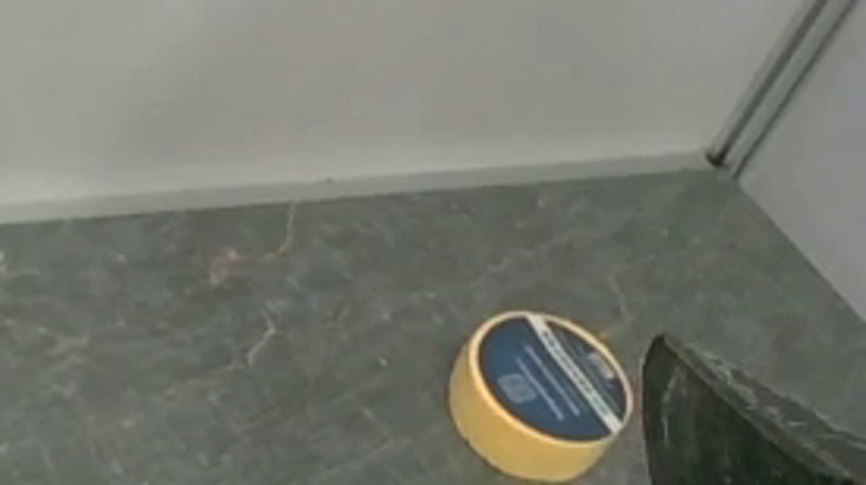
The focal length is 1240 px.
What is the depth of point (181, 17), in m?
0.735
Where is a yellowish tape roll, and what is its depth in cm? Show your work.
Position in the image: (543, 401)
Edges: (471, 343), (603, 449)
Span in pixels = √((603 - 471)² + (449 - 343)²) = 169 px
Actual span ≈ 9.6 cm
Distance = focal length · actual span / span in pixels = 1240 · 9.6 / 169 = 70.4 cm
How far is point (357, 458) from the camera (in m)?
0.690
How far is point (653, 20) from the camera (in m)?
0.927
